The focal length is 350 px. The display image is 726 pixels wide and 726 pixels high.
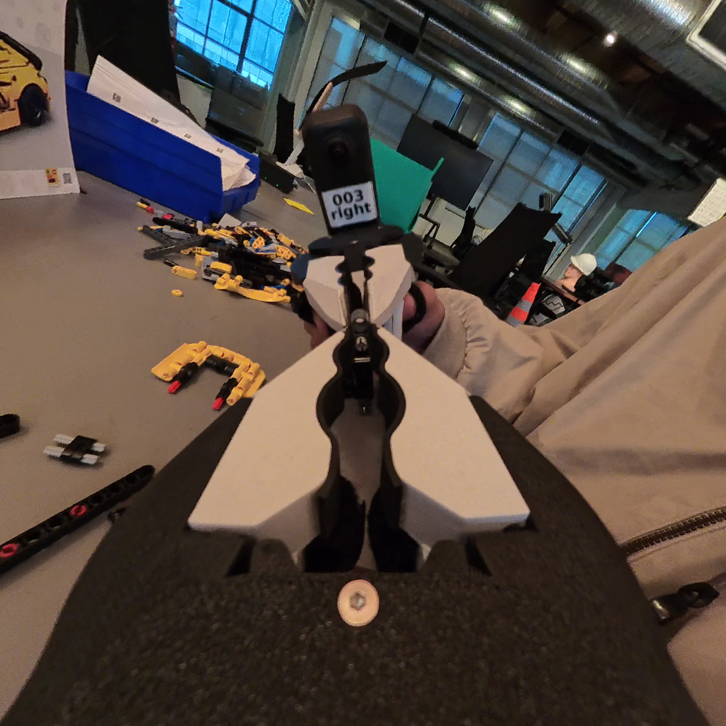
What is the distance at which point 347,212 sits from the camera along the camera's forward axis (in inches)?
10.70

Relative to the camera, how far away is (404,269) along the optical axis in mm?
192

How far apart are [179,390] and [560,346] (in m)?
0.413

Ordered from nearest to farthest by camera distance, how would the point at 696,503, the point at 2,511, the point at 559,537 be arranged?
the point at 559,537, the point at 2,511, the point at 696,503

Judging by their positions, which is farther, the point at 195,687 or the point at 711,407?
the point at 711,407

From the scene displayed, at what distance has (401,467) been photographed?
75mm

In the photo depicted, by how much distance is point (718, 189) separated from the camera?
2619mm

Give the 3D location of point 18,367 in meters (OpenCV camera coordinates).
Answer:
(-0.209, 0.002, 0.211)

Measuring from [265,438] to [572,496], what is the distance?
0.067 metres

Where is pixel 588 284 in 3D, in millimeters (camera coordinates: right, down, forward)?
(2116, -756, 3228)

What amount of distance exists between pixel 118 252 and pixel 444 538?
0.436 metres

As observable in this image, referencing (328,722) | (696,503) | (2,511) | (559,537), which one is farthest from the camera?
(696,503)

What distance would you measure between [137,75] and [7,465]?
5.236 ft

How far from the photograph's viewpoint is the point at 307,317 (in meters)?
0.265

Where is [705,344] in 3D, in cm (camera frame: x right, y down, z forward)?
(25.4, -1.5, 25.5)

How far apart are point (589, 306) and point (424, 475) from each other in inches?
17.56

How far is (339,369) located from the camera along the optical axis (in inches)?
4.20

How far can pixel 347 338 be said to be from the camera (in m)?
0.122

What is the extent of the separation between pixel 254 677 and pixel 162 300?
35.3cm

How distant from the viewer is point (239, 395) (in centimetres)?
25.9

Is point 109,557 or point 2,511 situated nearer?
point 109,557

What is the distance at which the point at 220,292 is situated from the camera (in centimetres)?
39.0

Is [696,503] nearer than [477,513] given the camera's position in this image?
No
